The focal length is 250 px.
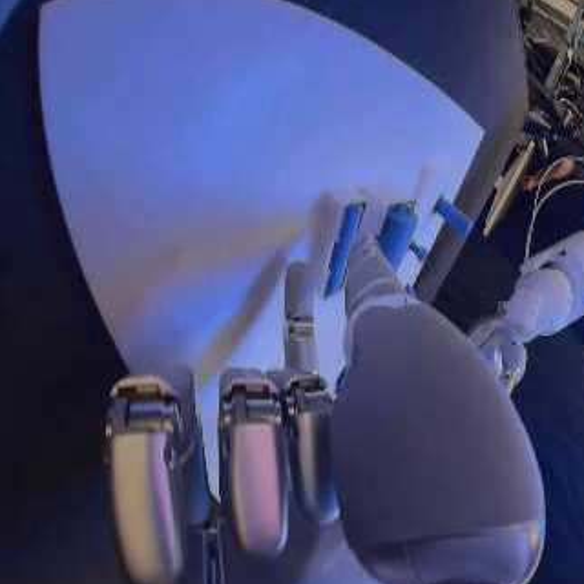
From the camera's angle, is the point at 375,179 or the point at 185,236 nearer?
the point at 185,236

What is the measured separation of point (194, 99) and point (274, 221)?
0.058m

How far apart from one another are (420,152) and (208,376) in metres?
0.199

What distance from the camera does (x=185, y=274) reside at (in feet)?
0.320

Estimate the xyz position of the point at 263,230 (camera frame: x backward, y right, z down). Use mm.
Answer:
(-116, -14, -23)

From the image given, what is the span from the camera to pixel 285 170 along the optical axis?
0.347 feet

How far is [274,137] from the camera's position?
9.4cm

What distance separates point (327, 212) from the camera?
0.135 metres

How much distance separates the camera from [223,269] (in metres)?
0.110

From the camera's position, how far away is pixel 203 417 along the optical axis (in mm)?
150

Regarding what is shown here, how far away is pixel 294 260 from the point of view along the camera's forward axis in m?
0.140

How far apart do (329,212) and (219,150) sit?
69mm

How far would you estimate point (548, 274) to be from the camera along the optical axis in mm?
257

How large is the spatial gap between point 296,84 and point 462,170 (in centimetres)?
28.1

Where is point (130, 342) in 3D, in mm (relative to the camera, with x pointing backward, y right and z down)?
(-91, -68, 14)

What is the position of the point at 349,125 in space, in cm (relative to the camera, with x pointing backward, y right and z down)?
(-11.3, 2.6, -6.8)

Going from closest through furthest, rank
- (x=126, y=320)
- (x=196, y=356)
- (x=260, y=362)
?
(x=126, y=320)
(x=196, y=356)
(x=260, y=362)

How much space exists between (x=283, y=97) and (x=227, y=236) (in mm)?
50

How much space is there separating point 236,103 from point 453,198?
32.5cm

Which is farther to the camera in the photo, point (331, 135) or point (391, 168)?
point (391, 168)

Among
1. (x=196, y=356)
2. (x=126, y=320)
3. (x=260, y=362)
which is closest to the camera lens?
(x=126, y=320)

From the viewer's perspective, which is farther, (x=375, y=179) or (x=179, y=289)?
(x=375, y=179)

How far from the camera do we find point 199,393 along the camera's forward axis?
13.7 cm
